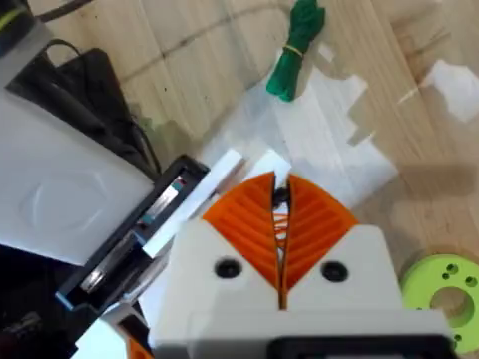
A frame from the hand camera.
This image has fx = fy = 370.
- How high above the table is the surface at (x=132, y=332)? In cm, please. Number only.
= 18.1
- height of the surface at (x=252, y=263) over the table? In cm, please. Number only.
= 27.9
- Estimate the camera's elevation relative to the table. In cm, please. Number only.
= 37.3
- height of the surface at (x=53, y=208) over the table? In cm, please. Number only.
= 23.4
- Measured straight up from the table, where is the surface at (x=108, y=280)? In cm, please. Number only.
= 19.3
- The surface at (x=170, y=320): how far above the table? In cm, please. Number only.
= 29.8
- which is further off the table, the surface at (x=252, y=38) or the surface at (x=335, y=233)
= surface at (x=335, y=233)
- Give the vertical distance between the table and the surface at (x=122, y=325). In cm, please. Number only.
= 18.3
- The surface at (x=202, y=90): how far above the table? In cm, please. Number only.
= 0.0
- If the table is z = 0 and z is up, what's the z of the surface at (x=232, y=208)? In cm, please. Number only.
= 25.9
